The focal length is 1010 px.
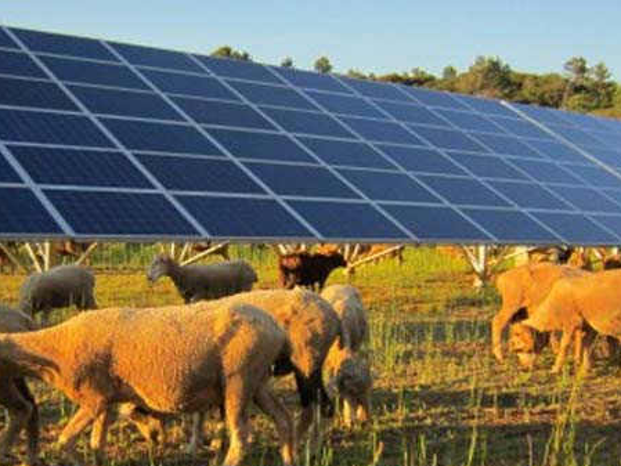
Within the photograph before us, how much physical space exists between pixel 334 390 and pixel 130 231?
3.35 metres

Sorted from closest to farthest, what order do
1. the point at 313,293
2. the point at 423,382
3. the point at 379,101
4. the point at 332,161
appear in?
1. the point at 313,293
2. the point at 423,382
3. the point at 332,161
4. the point at 379,101

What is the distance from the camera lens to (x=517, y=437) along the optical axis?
9.44m

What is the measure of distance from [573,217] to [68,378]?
13.0m

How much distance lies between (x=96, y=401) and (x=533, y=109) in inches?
954

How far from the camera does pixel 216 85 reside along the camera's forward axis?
19.3 m

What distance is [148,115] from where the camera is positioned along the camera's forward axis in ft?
52.4

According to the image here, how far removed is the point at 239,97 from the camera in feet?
62.1

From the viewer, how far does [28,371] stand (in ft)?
23.9

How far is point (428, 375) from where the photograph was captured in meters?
12.5

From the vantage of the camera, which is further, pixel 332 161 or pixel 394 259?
pixel 394 259

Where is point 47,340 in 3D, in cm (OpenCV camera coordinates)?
(-189, 78, 728)

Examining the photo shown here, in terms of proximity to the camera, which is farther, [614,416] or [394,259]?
[394,259]

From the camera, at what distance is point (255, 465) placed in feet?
27.1

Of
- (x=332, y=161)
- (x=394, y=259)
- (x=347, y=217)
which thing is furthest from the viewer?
(x=394, y=259)

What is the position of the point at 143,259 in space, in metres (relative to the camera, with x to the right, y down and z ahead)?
(-5.68, 0.89, 34.26)

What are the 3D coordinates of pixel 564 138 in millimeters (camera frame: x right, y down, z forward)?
(6609, -2444, 26180)

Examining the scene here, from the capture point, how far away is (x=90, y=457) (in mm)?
8277

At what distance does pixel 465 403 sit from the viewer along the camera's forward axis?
10962 millimetres

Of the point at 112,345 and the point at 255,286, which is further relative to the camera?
the point at 255,286

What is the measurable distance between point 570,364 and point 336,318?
20.4ft

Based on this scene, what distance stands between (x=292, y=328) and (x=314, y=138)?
945 centimetres

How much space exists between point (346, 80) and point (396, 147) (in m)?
5.36
